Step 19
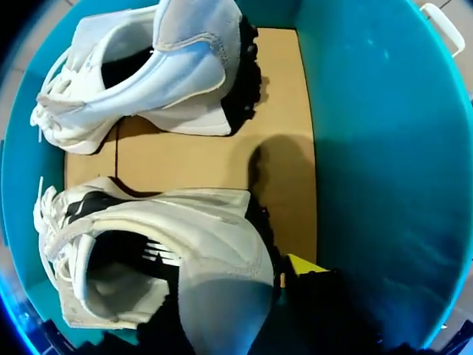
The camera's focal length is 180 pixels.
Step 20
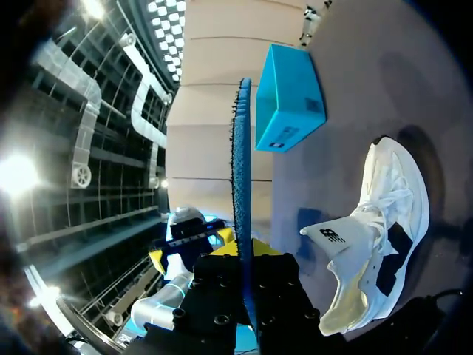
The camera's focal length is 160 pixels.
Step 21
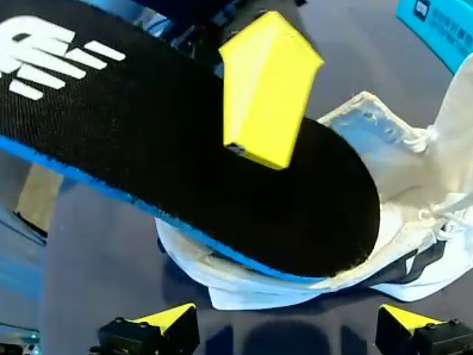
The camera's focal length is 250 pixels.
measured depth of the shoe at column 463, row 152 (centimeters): 9.5
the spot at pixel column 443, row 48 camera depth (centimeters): 30.7
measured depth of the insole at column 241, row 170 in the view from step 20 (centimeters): 7.2
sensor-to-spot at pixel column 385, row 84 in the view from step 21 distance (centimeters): 29.2
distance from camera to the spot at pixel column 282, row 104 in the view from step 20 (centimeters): 34.0
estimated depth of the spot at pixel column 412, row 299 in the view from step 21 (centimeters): 14.0
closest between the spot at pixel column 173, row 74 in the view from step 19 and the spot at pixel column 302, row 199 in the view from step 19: spot at pixel column 173, row 74 in the view from step 19
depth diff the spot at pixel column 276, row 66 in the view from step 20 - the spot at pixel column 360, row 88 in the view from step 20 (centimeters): 14.1
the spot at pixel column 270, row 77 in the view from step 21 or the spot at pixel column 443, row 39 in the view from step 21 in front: spot at pixel column 270, row 77 in the view from step 21
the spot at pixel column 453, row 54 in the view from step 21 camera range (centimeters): 28.4
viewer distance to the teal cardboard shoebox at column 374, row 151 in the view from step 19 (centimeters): 6.3
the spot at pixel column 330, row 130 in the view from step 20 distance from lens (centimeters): 34.6
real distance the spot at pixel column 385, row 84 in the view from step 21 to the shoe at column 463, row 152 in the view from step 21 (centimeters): 24.3
